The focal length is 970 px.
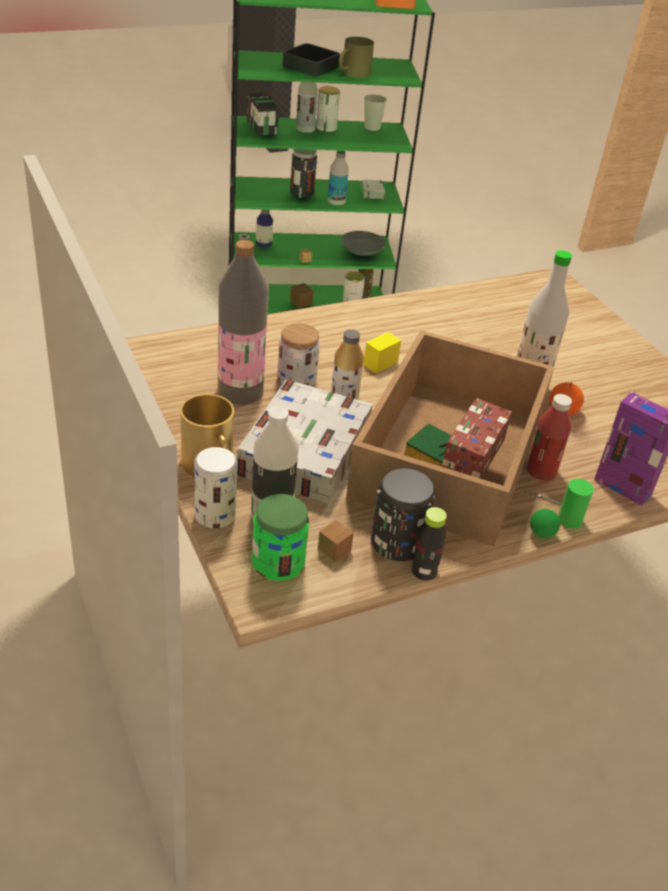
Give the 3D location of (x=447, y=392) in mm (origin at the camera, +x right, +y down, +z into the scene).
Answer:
(222, -103, 1897)

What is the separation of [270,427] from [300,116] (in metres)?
1.764

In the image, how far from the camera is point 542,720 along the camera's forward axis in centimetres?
211.7

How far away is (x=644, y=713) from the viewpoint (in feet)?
7.072

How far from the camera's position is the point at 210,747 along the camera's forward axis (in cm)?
199.6

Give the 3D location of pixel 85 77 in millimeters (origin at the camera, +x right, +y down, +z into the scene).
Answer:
(-1229, -1819, 4804)

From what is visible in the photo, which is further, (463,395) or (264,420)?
(463,395)

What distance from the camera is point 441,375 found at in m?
1.878

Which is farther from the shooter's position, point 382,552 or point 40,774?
point 40,774

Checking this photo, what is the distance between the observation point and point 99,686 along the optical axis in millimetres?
2088

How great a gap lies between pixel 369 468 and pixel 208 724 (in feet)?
2.560

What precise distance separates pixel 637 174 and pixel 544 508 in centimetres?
250.9

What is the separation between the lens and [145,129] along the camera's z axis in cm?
438.4

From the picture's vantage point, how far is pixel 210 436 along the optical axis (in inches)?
62.72

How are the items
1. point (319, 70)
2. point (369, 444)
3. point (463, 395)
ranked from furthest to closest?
point (319, 70) > point (463, 395) > point (369, 444)

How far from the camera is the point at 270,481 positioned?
1506mm

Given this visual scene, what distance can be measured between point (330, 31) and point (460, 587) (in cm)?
433.0
